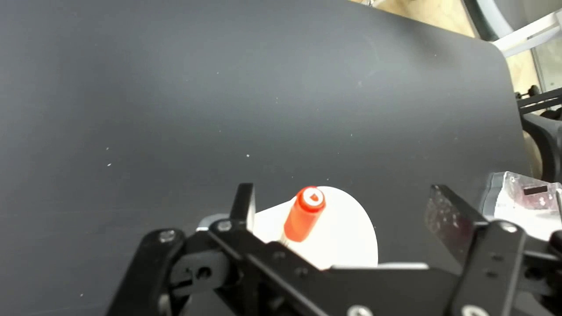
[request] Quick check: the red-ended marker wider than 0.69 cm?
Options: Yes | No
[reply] Yes
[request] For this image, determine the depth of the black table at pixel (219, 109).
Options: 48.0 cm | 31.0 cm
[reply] 31.0 cm
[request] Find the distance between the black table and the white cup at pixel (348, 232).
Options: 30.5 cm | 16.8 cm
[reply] 16.8 cm
